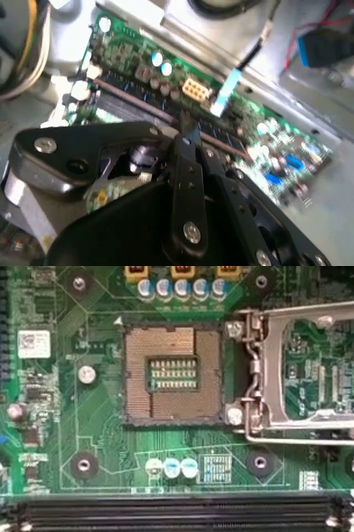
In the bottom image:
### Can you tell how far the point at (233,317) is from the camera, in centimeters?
19.8 cm from the camera.

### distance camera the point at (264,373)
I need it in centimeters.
It's about 19.0 cm away.

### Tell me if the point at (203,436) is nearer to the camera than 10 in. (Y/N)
Y.

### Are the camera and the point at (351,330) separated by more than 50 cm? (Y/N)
N.

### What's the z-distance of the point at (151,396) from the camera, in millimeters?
Its depth is about 195 mm.

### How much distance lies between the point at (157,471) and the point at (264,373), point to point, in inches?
Looks like 2.4 in.

